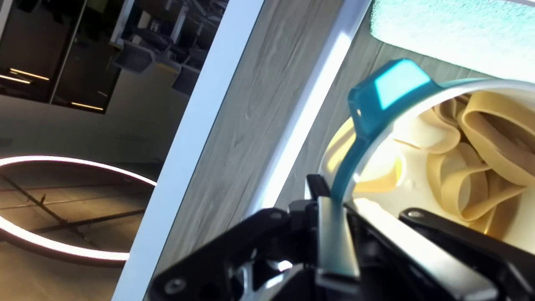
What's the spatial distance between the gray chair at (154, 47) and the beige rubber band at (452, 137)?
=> About 401.8 cm.
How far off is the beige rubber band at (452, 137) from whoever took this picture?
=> About 15.8 cm.
